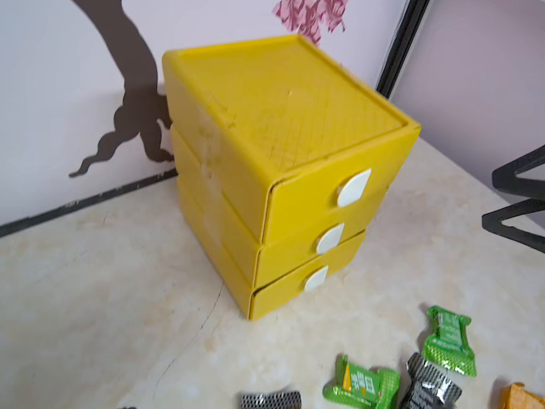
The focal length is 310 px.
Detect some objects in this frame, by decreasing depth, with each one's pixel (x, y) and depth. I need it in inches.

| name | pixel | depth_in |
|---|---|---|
| green candy wrapper | [447, 347] | 16.3 |
| yellow drawer box | [255, 304] | 14.3 |
| yellow drawer box | [259, 265] | 12.0 |
| yellow drawer box | [293, 139] | 10.5 |

